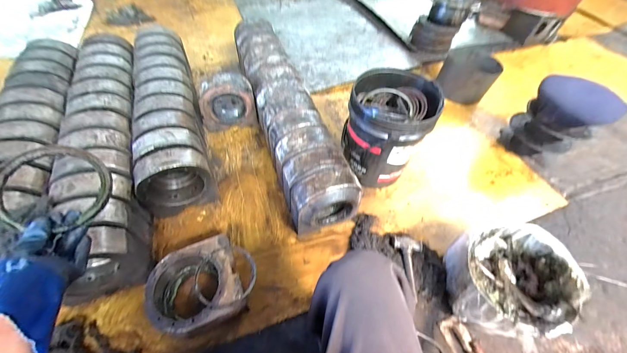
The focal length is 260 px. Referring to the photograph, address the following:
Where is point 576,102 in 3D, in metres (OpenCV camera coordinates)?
(1.021, -0.289, 1.028)

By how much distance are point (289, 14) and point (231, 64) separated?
34.82 inches

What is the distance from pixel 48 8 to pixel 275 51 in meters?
1.888

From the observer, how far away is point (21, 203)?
79.8 cm

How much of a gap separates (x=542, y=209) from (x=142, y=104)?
1.689m

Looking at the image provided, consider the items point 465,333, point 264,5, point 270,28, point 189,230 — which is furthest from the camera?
point 264,5

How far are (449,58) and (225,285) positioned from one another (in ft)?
5.244

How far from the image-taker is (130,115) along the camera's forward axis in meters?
1.027

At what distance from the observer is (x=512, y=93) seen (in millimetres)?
1654

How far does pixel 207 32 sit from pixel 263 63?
0.968m

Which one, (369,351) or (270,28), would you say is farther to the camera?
(270,28)

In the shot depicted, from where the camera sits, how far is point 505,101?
1.589 metres

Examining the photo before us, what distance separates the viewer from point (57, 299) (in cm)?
38.7

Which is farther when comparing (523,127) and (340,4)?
(340,4)

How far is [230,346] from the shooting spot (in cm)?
74.9

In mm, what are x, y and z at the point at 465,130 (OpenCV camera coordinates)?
(827, -253, 1444)

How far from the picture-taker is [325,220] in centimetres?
92.1

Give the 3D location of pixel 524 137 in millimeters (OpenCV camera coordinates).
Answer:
(1025, -190, 1288)

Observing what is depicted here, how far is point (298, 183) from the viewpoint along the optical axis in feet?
2.736

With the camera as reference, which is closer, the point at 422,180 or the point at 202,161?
the point at 202,161

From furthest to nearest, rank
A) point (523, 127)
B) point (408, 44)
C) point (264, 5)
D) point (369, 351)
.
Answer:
point (264, 5) → point (408, 44) → point (523, 127) → point (369, 351)

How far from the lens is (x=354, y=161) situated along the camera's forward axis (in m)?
1.038

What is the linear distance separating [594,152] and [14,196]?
7.906 feet
